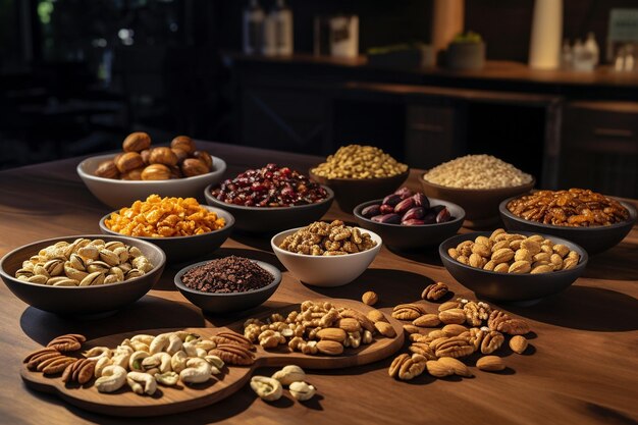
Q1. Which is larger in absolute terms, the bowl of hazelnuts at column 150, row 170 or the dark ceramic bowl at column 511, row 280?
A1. bowl of hazelnuts

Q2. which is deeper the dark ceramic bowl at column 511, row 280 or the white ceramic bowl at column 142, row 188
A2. white ceramic bowl

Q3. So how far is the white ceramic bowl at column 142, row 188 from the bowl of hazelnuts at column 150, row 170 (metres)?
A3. 0.03

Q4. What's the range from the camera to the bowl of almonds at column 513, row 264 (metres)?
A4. 1.39

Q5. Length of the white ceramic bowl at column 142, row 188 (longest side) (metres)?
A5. 0.18

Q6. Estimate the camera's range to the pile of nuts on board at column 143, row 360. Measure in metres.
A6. 1.23

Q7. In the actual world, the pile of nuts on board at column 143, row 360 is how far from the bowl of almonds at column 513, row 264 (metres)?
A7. 0.40

